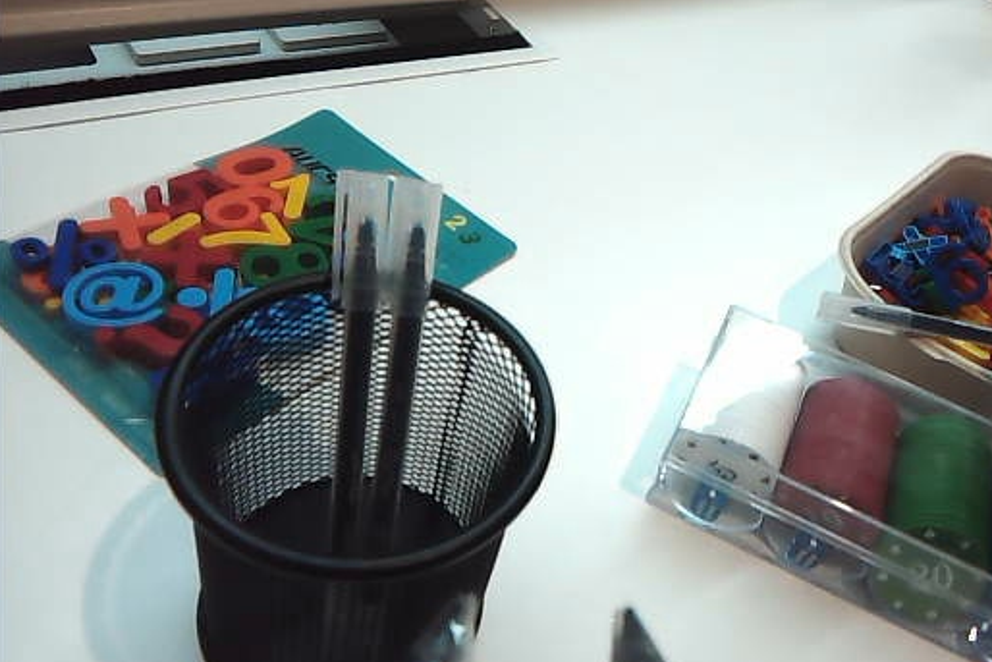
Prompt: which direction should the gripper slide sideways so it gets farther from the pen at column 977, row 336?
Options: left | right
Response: left

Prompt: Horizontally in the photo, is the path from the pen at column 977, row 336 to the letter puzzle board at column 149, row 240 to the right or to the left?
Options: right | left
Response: left

